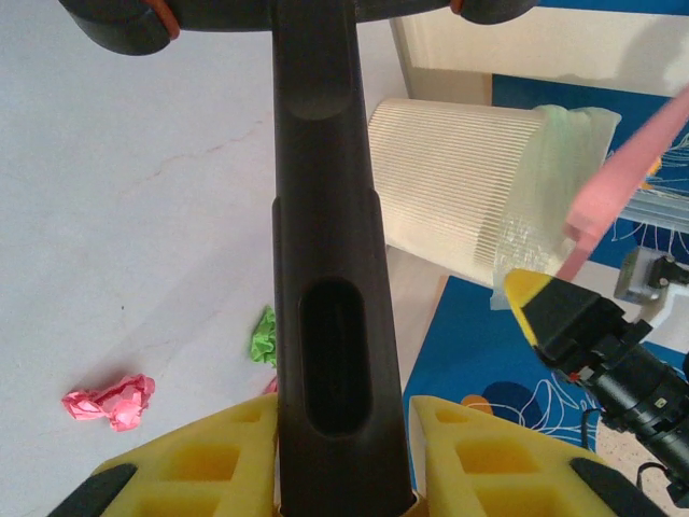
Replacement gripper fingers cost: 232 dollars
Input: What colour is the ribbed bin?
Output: The ribbed bin is cream.
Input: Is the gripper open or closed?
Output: Closed on a black object
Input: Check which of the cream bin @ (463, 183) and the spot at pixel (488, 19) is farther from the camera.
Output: the cream bin @ (463, 183)
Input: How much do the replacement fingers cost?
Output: 232 dollars
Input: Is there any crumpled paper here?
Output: Yes, there is
